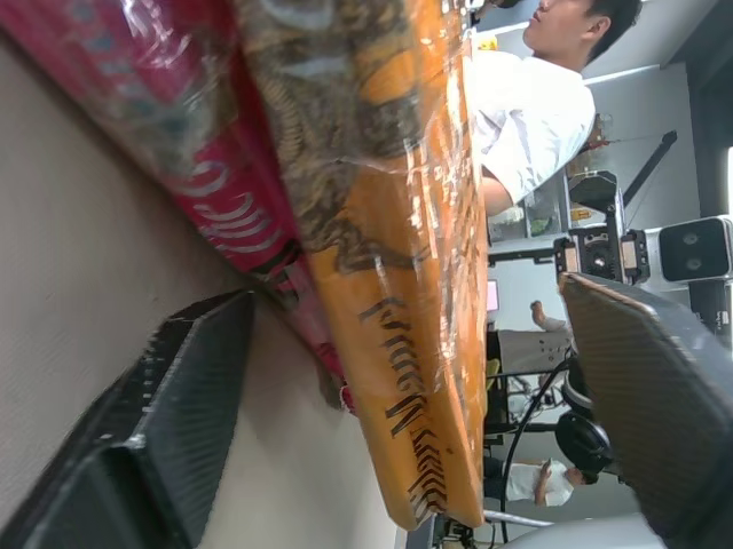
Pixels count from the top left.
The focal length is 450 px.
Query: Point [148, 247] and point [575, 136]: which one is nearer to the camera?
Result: Point [148, 247]
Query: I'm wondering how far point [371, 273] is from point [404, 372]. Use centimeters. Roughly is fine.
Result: 2 centimetres
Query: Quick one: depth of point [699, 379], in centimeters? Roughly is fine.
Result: 6 centimetres
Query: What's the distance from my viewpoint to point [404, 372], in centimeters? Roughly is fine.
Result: 8 centimetres
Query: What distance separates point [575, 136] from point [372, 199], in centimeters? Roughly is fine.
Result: 103 centimetres
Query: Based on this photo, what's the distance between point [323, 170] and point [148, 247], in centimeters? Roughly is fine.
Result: 4 centimetres
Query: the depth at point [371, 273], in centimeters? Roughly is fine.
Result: 7 centimetres
